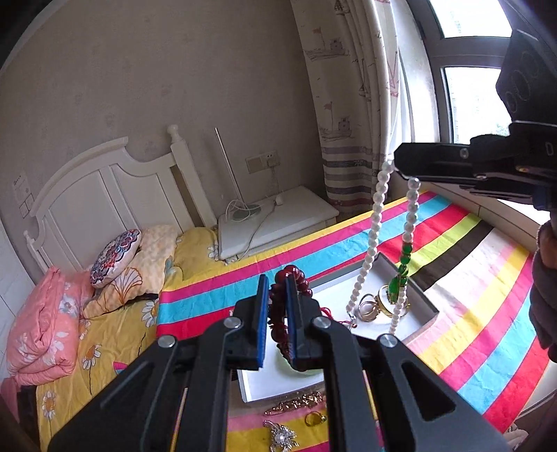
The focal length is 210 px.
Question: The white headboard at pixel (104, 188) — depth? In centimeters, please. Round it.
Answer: Approximately 88 centimeters

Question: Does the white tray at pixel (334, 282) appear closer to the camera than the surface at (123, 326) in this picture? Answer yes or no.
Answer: Yes

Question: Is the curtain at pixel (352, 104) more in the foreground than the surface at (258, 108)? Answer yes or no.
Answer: Yes

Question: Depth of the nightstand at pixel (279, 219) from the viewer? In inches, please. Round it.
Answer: Approximately 37 inches

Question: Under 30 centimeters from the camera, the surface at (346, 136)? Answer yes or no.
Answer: No

